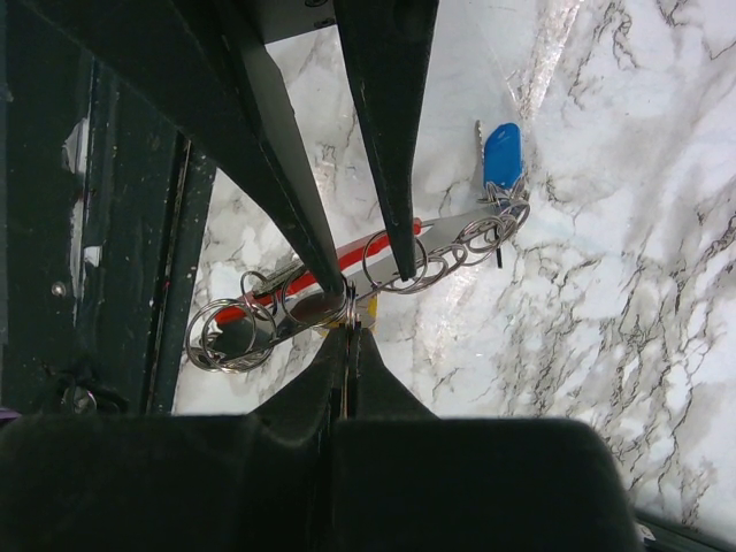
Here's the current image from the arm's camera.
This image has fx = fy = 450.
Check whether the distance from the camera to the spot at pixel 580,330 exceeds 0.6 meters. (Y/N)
N

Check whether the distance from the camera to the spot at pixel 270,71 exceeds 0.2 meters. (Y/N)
N

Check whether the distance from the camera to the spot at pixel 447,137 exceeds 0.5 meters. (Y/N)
N

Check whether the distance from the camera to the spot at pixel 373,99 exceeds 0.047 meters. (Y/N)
Y

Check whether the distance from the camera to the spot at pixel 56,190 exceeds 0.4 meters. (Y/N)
N

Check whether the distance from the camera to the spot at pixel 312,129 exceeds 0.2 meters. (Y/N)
Y

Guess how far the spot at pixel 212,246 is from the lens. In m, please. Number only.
0.314

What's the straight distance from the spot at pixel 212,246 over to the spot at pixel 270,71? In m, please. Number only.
0.217

